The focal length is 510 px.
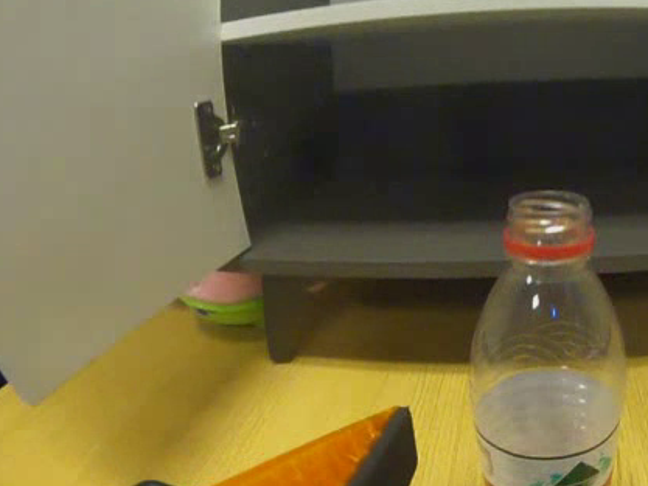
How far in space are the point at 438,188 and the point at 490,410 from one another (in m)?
0.362

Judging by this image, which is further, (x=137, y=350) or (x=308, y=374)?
(x=137, y=350)

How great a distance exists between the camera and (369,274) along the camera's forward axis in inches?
14.40

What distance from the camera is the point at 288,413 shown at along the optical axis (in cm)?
39.8

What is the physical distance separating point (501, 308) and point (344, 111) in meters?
0.492

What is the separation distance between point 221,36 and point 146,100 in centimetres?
9.9

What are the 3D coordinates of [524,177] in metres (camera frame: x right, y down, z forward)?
(0.202, -0.075, 0.470)

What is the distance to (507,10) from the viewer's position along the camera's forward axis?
26.6 centimetres

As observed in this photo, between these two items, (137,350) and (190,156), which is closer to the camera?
(190,156)

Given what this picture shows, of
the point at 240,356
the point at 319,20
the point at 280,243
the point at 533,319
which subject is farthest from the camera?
the point at 240,356

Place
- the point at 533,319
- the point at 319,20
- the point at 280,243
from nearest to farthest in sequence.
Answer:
the point at 533,319, the point at 319,20, the point at 280,243

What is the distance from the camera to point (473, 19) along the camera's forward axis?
0.313 m

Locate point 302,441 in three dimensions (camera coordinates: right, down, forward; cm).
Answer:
(-3.1, 17.2, 36.3)

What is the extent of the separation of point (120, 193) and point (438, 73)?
1.322 ft

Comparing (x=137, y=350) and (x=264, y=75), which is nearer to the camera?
(x=264, y=75)

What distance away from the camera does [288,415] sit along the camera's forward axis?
397 mm

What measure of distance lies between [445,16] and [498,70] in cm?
25.0

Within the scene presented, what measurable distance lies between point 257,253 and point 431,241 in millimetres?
142

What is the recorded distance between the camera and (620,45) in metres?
0.440

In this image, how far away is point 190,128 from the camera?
34.3 centimetres

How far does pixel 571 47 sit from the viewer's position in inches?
18.28

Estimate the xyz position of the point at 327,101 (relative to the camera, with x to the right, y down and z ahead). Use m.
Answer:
(-0.003, -0.186, 0.574)

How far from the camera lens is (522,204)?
14.4 cm
